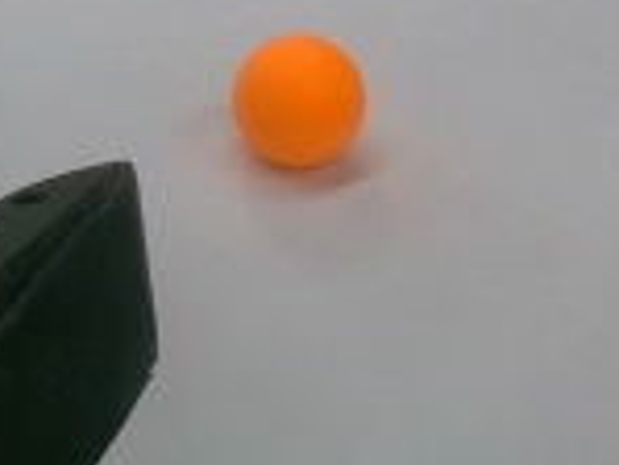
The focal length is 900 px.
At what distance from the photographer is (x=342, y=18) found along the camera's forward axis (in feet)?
1.225

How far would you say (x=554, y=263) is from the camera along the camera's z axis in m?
0.253

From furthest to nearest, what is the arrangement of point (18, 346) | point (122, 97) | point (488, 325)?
point (122, 97) → point (488, 325) → point (18, 346)

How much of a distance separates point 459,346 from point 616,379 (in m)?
0.040

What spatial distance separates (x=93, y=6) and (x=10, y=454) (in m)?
0.316

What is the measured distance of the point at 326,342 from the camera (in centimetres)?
22.5

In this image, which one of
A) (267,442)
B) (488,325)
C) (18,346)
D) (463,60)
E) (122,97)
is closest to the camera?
(18,346)

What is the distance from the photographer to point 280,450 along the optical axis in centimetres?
19.8

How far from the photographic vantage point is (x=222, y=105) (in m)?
0.312

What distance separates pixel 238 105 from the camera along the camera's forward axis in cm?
27.1

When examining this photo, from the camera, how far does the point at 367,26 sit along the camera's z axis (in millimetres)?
371

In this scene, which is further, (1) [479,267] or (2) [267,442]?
(1) [479,267]

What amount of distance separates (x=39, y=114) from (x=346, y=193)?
10.1 cm

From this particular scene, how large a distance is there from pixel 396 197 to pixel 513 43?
13.0cm

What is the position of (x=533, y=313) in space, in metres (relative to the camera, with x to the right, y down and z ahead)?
(0.059, 0.022, 0.235)

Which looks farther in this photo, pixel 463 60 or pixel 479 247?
pixel 463 60

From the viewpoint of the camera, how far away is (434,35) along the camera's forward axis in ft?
1.212

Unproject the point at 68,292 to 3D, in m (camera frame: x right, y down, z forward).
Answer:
(-0.018, 0.004, 0.076)

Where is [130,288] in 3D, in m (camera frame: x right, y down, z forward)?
(-0.015, 0.005, 0.086)

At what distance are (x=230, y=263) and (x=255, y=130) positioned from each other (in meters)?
0.044

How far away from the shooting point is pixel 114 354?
8.4cm
